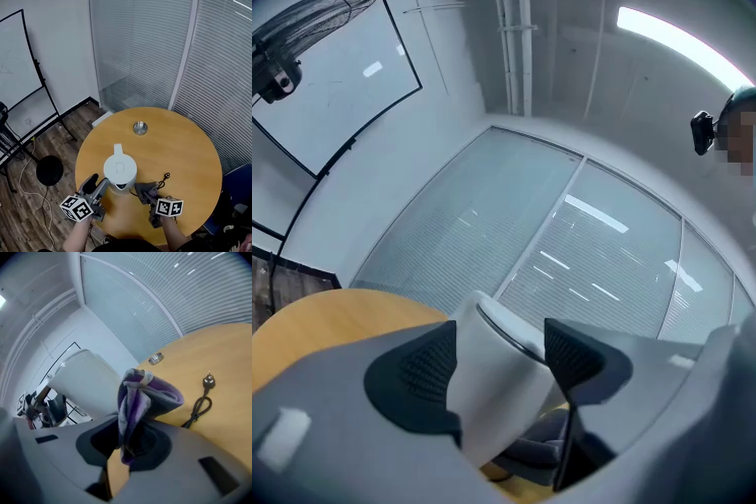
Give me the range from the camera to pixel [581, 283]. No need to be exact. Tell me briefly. Approximately 35 in.
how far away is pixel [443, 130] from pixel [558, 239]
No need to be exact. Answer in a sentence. It's about 60 in.
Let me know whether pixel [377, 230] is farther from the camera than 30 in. yep
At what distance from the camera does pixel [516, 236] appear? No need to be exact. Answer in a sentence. I'd say 41 in.
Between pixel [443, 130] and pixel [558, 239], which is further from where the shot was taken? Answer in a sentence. That's pixel [443, 130].
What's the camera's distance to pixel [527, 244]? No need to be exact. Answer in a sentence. It's about 40 in away.
